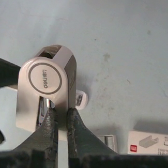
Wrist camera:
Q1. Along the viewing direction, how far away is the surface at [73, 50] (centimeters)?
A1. 39.0 cm

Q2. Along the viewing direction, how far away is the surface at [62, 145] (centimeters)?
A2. 34.8 cm

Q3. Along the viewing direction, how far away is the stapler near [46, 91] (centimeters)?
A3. 13.5 cm

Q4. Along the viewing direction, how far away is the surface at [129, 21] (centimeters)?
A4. 35.3 cm

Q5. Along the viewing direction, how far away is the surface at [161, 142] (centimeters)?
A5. 27.0 cm

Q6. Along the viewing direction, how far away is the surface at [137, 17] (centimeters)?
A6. 34.9 cm

